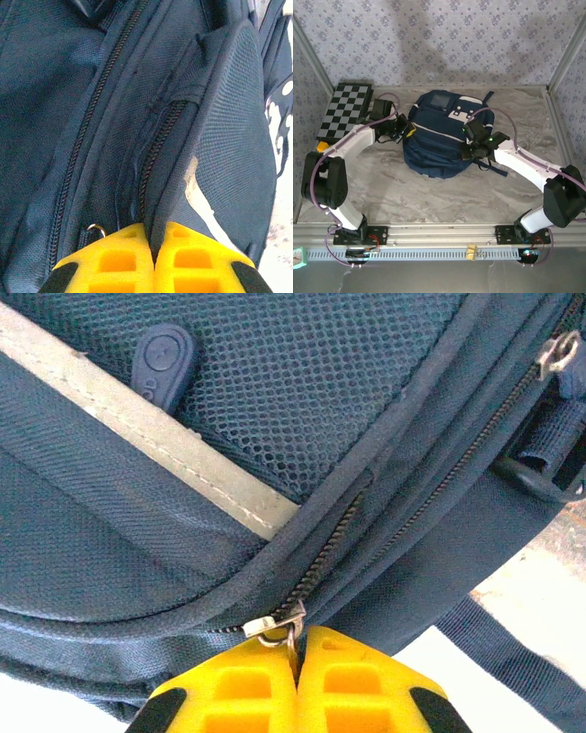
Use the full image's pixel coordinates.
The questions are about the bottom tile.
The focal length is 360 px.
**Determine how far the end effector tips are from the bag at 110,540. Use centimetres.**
5

